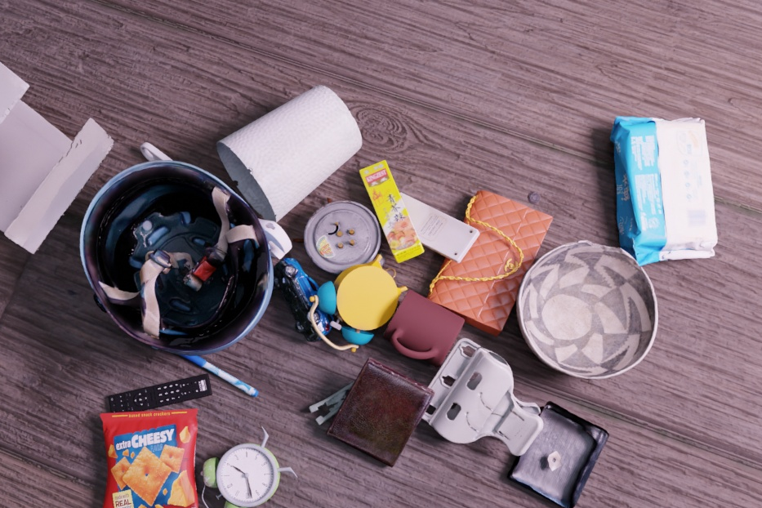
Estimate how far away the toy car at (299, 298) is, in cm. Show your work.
Edges: (280, 260), (320, 339)
Actual size ≈ 11.9 cm
Size in pixels = √((320 - 280)² + (339 - 260)²) = 89 px
Focal length ≈ 750 px
Distance from the camera = focal length × actual size / size in pixels = 750 × 11.9 / 89 = 100.3 cm
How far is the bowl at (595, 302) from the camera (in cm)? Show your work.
Edges: (516, 307), (657, 307)
Actual size ≈ 18.4 cm
Size in pixels = 657 - 516 = 141 px
Distance from the camera = focal length × actual size / size in pixels = 750 × 18.4 / 141 = 97.9 cm
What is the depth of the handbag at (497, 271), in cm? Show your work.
Edges: (521, 203), (466, 321)
Actual size ≈ 17.5 cm
Size in pixels = √((521 - 466)² + (321 - 203)²) = 130 px
Distance from the camera = focal length × actual size / size in pixels = 750 × 17.5 / 130 = 101.0 cm
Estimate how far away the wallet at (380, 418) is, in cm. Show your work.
Edges: (402, 374), (362, 451)
Actual size ≈ 11.3 cm
Size in pixels = √((402 - 362)² + (451 - 374)²) = 87 px
Distance from the camera = focal length × actual size / size in pixels = 750 × 11.3 / 87 = 97.4 cm
